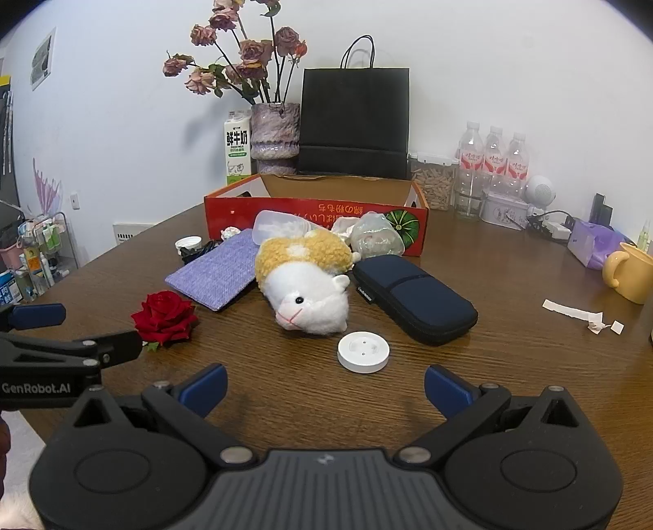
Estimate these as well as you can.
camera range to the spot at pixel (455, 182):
24.0 inches
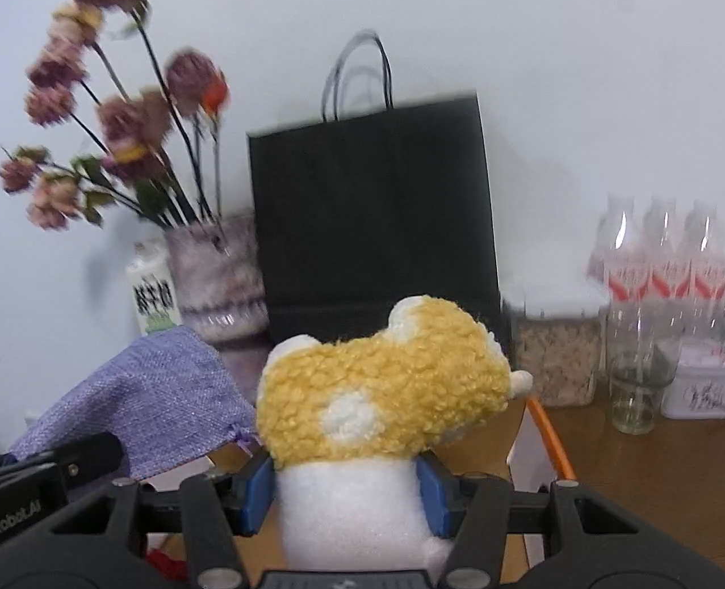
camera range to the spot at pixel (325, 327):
18.1 inches
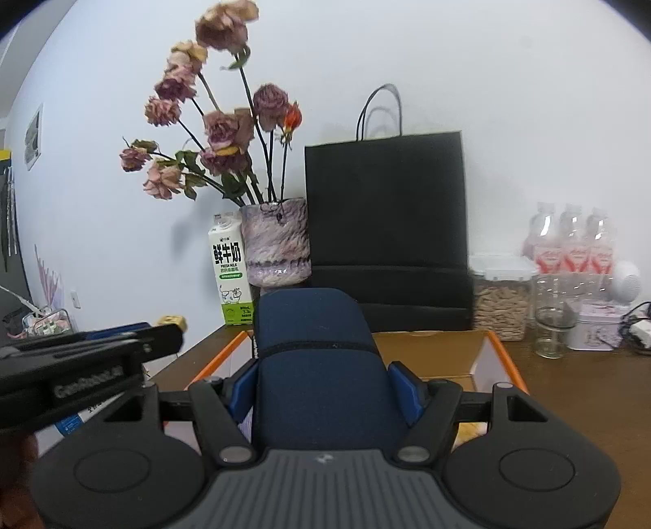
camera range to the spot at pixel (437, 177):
15.2 inches
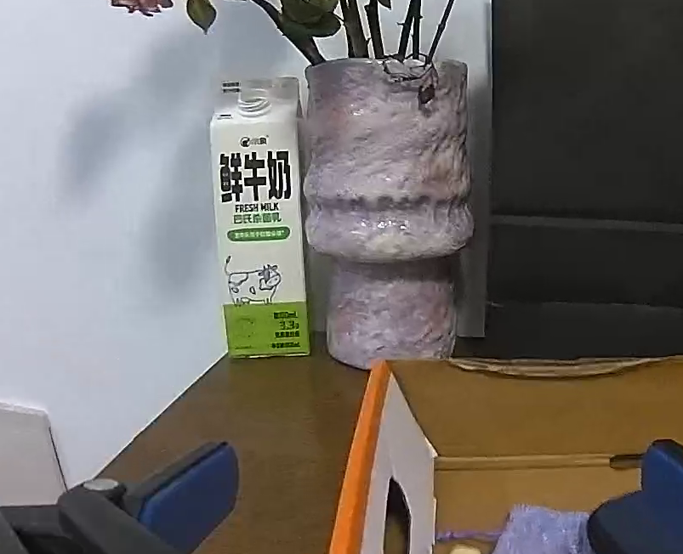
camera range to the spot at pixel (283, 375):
20.1 inches
